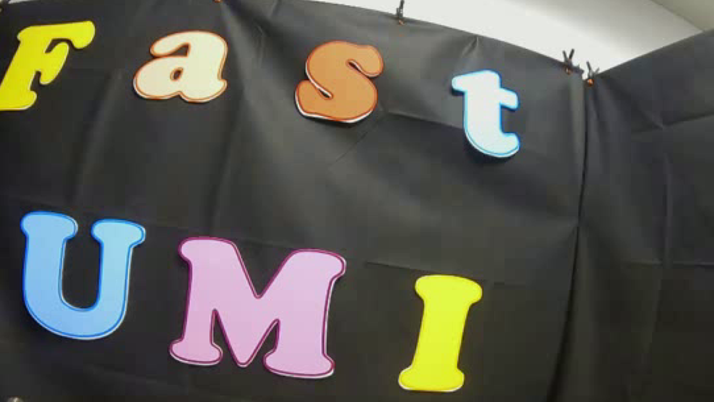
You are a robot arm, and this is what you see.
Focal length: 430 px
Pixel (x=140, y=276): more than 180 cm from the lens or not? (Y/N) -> N.
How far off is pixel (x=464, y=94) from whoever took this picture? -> ~111.5 cm.
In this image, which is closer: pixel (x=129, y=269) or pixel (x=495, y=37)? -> Pixel (x=129, y=269).
